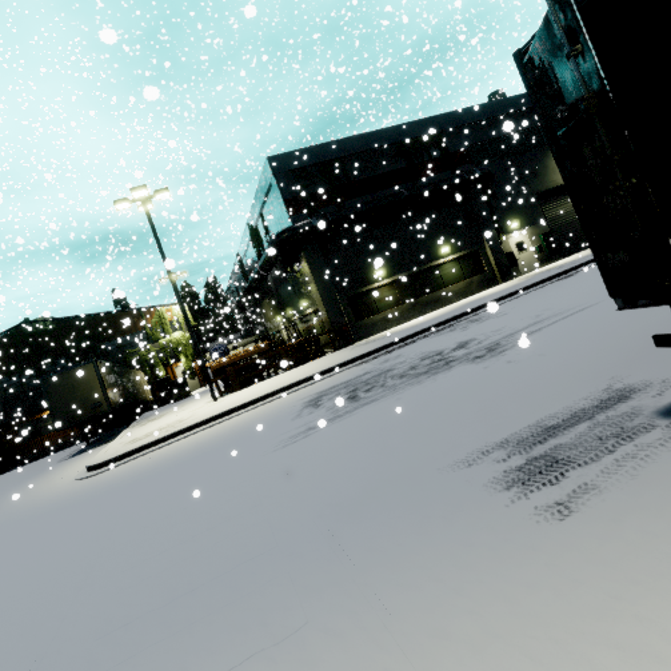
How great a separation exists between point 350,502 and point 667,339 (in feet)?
12.0

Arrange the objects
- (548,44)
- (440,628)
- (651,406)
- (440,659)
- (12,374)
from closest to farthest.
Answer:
(440,659)
(440,628)
(548,44)
(651,406)
(12,374)

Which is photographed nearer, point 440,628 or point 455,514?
point 440,628

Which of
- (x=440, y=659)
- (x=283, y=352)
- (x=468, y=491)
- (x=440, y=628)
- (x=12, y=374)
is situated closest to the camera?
(x=440, y=659)

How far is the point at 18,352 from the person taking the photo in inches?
1303

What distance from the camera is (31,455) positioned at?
33264 millimetres

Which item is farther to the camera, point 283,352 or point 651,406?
point 283,352

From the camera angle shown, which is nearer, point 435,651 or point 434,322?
point 435,651

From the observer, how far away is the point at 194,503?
713cm

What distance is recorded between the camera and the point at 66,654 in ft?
13.6

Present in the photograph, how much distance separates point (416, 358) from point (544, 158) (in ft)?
73.4

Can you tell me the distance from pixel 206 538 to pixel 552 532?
4090 mm

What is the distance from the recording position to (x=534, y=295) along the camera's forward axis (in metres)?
17.0

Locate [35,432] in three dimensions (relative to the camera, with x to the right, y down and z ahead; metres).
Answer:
(-23.84, 7.63, 33.48)

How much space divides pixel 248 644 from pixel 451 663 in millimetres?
1572

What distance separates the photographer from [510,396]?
262 inches

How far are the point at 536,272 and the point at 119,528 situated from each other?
22.8 metres

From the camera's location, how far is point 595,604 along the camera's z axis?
2.68m

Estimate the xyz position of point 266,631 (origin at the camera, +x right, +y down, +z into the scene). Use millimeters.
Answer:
(-547, 2280, 3481)

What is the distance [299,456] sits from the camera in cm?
753

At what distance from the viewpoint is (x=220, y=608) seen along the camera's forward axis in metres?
3.96

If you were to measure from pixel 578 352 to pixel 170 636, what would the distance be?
7.13m

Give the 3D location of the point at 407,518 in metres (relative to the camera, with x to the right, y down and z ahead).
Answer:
(0.69, 1.75, 4.31)
